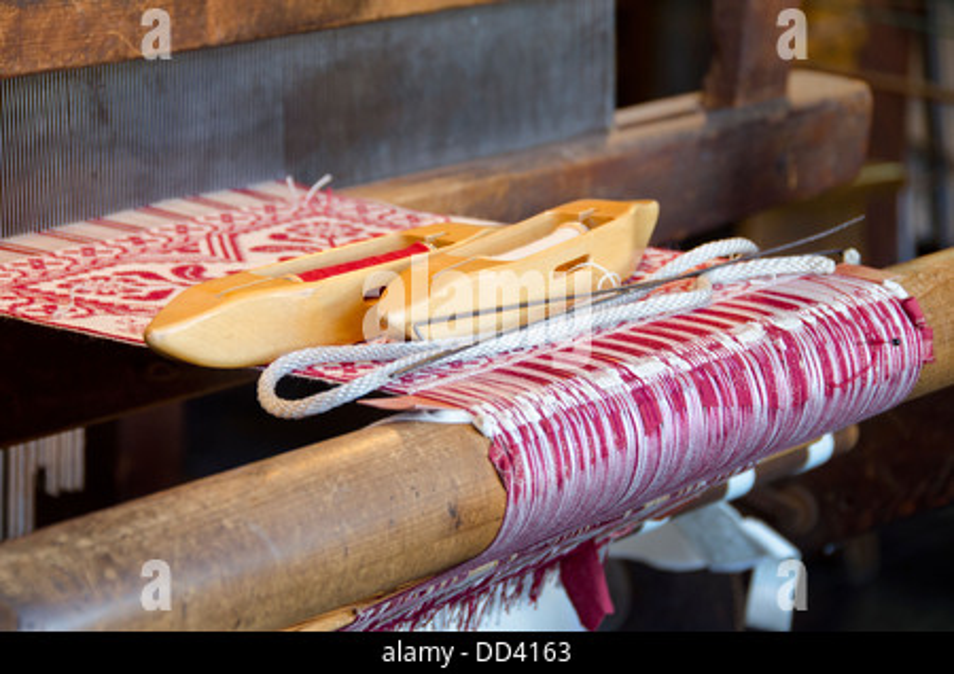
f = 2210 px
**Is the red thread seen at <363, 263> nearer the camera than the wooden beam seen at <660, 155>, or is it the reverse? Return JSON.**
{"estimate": "red thread"}

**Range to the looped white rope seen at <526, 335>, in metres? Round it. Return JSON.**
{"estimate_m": 1.3}

